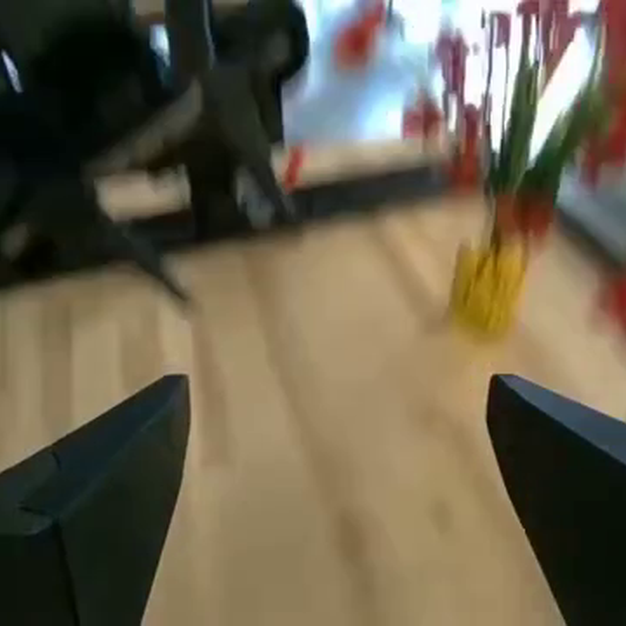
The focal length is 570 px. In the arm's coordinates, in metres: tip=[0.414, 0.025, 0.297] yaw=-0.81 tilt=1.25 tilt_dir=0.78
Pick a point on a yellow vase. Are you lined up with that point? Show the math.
Yellow vase: pixel (489, 272)
Where the gripper would land if lowered straight down: below the image
Offset right in the image ≈ 0.141 m
Offset up in the image ≈ 0.330 m
Image right, in the arm's axes = (cos(yaw), sin(yaw)) = (cos(-0.81), sin(-0.81)) = (0.689, -0.724)
Image up, in the arm's axes = (-sin(yaw), cos(yaw)) = (0.724, 0.689)
Move = offset right × image right + offset up × image up = 0.141 × (0.689, -0.724) + 0.330 × (0.724, 0.689) = (0.336, 0.125) m
New position = tip + move = (0.414, 0.025) + (0.336, 0.125) = (0.750, 0.150) m
Length of the move = √(0.336² + 0.125²) = 0.358 m
Lined up (within 0.02 m)? 0.358 ≥ 0.02, so no
